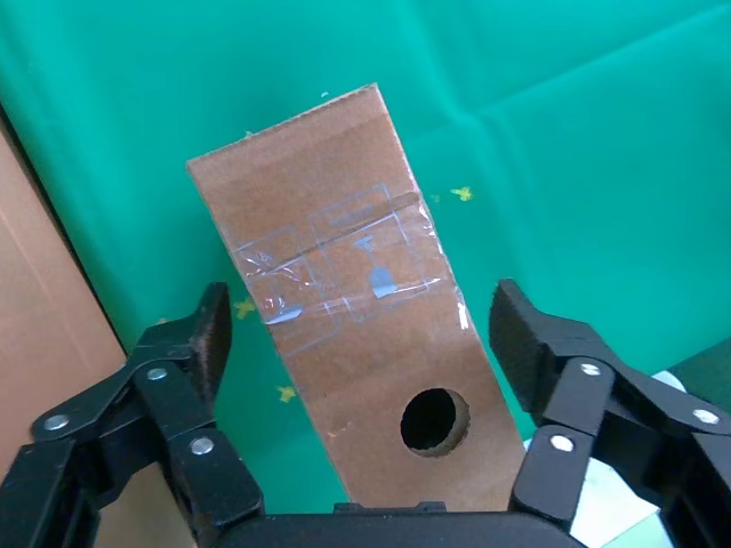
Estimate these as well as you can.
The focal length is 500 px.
Q: Checking: how far is pixel (x=547, y=174) from my camera right now (inches)?
A: 14.8
Q: How far is pixel (x=468, y=195) from me, looking through this camera (inches)?
A: 14.4
Q: Farther one, pixel (x=70, y=77) or pixel (x=695, y=234)?
A: pixel (x=695, y=234)
Q: Pixel (x=468, y=195) from pixel (x=549, y=177), distance (inches)?
A: 2.5
Q: Along the viewing direction, how far away is pixel (x=549, y=177) (inches)?
A: 14.8
Q: How distant is pixel (x=70, y=77) from pixel (x=645, y=97) (inches)?
A: 15.8
